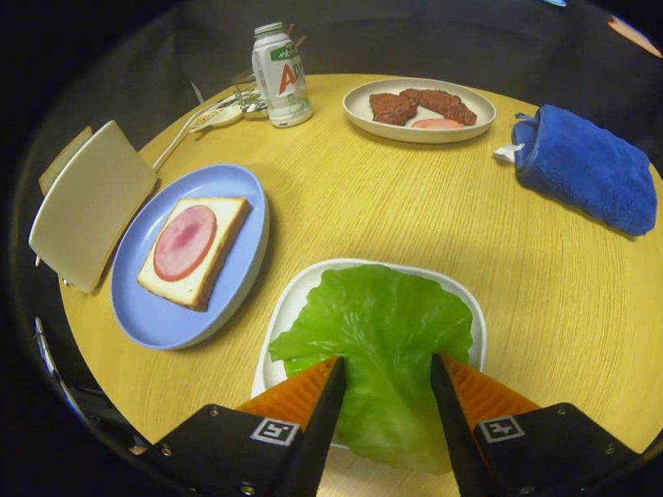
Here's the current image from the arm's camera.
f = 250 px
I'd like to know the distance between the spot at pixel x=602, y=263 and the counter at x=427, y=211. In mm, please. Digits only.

183

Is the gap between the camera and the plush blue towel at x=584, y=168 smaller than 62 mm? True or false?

false

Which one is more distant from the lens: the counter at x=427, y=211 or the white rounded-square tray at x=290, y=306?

counter

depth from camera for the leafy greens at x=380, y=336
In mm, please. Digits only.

136

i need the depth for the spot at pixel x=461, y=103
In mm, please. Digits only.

258

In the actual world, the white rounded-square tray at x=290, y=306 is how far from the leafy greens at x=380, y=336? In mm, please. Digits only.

68

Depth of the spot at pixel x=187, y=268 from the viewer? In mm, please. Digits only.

187

